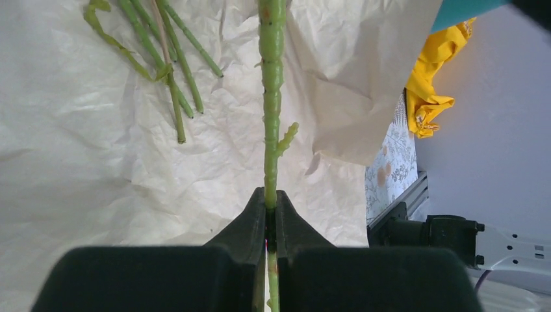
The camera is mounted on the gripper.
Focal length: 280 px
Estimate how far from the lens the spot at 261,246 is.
Along the camera's viewing axis, the spot at 261,246 is 3.0 in out.
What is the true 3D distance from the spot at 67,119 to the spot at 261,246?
The distance from the spot at 67,119 to the spot at 261,246 is 6.1 in.
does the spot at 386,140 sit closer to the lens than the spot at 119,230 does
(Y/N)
N
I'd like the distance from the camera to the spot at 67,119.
From where the picture was taken, the spot at 67,119 is about 6.4 in away.
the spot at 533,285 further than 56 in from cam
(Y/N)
N
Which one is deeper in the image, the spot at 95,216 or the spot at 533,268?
Seen from the camera, of the spot at 533,268 and the spot at 95,216 the further one is the spot at 533,268.
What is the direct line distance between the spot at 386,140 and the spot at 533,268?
Measured in 3D, the distance from the spot at 386,140 to the spot at 533,268 is 11.3 in.
